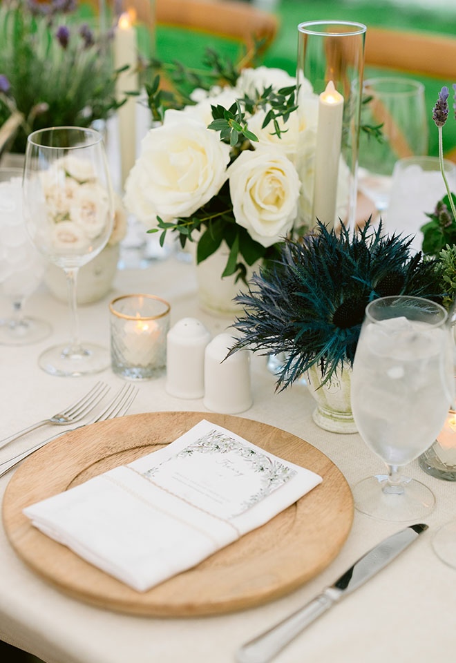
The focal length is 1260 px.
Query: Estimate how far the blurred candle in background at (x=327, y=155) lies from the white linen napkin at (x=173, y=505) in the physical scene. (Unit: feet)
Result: 1.4 feet
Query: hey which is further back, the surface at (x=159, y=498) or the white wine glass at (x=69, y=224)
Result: The white wine glass at (x=69, y=224)
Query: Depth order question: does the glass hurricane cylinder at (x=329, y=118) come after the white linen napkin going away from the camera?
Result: Yes
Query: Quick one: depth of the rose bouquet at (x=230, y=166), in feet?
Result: 4.0 feet
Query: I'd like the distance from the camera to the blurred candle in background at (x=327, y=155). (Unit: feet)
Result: 4.1 feet
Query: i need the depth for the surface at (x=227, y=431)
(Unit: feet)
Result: 3.6 feet
